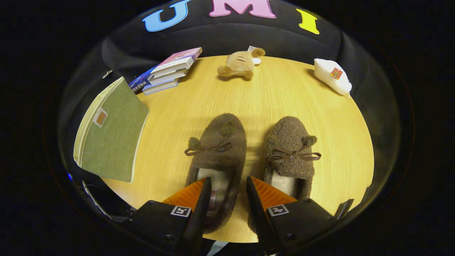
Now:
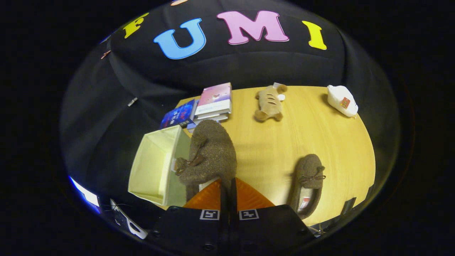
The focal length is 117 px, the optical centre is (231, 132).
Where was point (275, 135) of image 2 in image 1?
[240, 94]
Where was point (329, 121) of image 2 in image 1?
[316, 93]
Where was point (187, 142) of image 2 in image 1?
[128, 97]
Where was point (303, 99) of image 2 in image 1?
[284, 67]
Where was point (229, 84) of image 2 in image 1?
[199, 48]
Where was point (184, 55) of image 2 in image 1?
[163, 27]
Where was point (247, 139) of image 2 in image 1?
[202, 97]
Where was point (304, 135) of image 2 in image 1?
[281, 98]
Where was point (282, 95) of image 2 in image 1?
[258, 58]
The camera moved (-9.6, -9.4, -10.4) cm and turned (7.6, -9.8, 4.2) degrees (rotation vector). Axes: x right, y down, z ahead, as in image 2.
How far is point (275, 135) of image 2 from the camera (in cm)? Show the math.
In image 1: (240, 94)
Lens distortion: too large to triangulate
Depth: about 41.7 cm
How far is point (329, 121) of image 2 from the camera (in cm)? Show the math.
In image 1: (316, 93)
Lens distortion: too large to triangulate
Depth: about 37.3 cm
